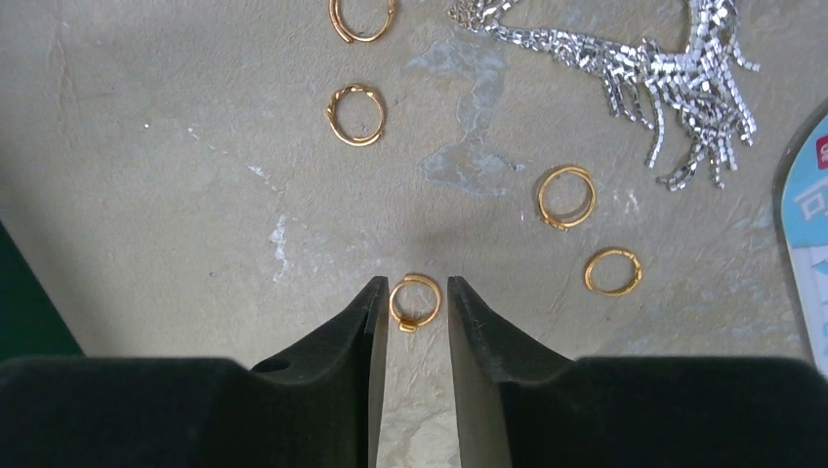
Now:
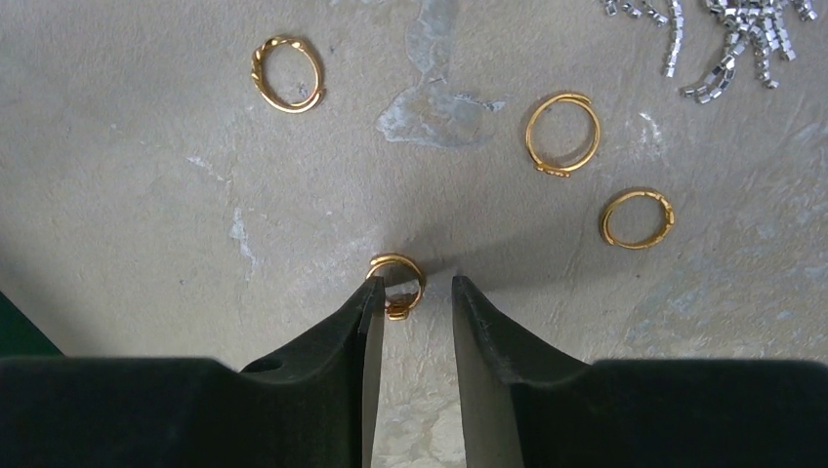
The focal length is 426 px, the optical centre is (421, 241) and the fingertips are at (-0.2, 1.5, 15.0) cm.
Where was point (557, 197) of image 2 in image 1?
[553, 246]
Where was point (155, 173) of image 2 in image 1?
[216, 175]
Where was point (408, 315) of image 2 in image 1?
[415, 330]
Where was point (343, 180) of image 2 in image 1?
[382, 206]
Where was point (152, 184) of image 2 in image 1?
[210, 184]
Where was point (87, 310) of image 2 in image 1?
[107, 289]
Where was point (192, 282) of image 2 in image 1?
[221, 275]
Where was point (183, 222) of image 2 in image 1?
[228, 221]
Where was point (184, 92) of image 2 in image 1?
[262, 112]
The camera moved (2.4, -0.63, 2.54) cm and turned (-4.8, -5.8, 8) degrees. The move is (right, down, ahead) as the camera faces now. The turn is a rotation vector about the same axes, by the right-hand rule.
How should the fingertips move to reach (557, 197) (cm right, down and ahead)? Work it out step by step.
Match in image 1: (553, 246)
Lens distortion: small
With the camera's turn undone = (553, 246) rotated by (4.8, 5.8, -8) degrees = (599, 188)
Disparity in x = 599 - 557 = 42 px
Pixels from centre = 599 - 421 = 178 px
Depth = (focal length * move right - pixels from centre * move ahead) / disparity = (426 * 2.4 - 178 * 2.54) / 42 = (1022.4 - 452.12) / 42 = 570.28 / 42 = 13.6 cm
Right of the camera = (x - centre x) * depth / focal length = (557 - 421) * 13.6 / 426 = 4.3 cm
Down from the camera = (y - centre y) * depth / focal length = (197 - 241) * 13.6 / 426 = -1.4 cm
Offset = (right, down, depth) - fingertips = (4.3, -1.4, 13.6) - (-0.2, 1.5, 15.0) = (4.5, -2.9, -1.4) cm
Is that point where the fingertips would close? no
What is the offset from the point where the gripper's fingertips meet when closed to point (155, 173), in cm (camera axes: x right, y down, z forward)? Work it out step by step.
Match in image 1: (216, 175)
Lens distortion: small
With the camera's turn undone = (216, 175) rotated by (4.8, 5.8, -8) degrees = (255, 167)
Disparity in x = 255 - 155 = 100 px
Pixels from centre = 255 - 421 = -166 px
Depth = (focal length * move right - pixels from centre * move ahead) / disparity = (426 * 2.4 - (-166) * 2.54) / 100 = (1022.4 - (-421.64)) / 100 = 1444.04 / 100 = 14.4 cm
Right of the camera = (x - centre x) * depth / focal length = (155 - 421) * 14.4 / 426 = -9.0 cm
Down from the camera = (y - centre y) * depth / focal length = (173 - 241) * 14.4 / 426 = -2.3 cm
Offset = (right, down, depth) - fingertips = (-9.0, -2.3, 14.4) - (-0.2, 1.5, 15.0) = (-8.8, -3.8, -0.6) cm
Is that point where the fingertips would close? no
